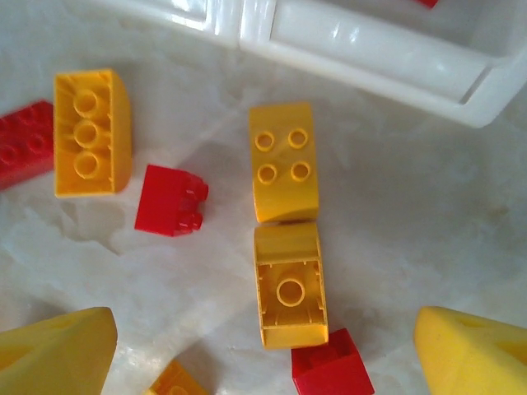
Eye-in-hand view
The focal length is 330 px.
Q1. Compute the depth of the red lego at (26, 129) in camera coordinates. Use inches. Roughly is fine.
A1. 7 inches

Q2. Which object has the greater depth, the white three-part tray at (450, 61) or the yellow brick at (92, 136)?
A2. The yellow brick

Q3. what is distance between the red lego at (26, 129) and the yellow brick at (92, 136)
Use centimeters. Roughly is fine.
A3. 3 centimeters

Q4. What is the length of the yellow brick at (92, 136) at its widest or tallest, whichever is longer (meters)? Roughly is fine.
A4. 0.06 meters

